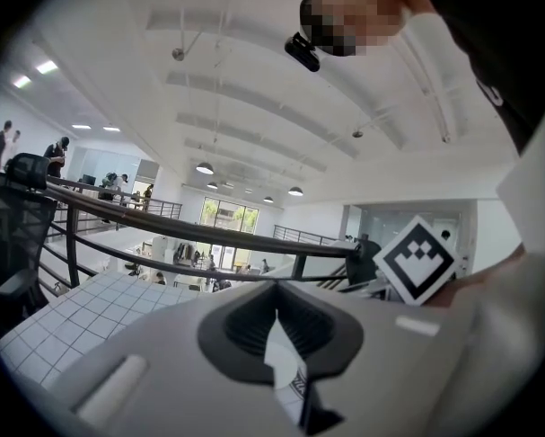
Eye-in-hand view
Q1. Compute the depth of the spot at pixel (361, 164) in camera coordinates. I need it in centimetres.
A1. ~368.7 cm

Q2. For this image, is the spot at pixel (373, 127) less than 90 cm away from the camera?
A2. no

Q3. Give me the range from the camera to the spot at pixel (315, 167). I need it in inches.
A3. ~183.1 in

